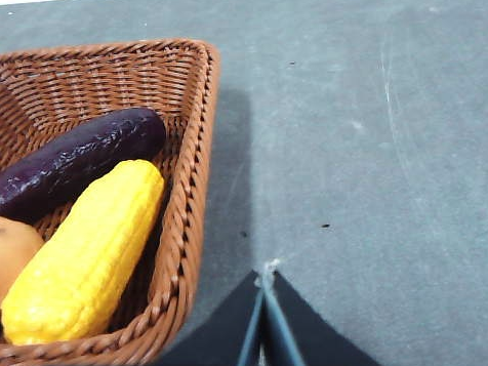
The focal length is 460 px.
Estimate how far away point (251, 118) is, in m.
0.40
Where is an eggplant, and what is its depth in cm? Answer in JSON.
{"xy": [50, 176], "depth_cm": 28.3}
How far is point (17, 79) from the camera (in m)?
0.37
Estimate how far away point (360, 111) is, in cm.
40.0
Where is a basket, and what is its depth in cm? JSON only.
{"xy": [16, 99], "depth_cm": 37.3}
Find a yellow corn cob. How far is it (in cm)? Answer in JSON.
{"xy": [64, 296], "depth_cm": 19.7}
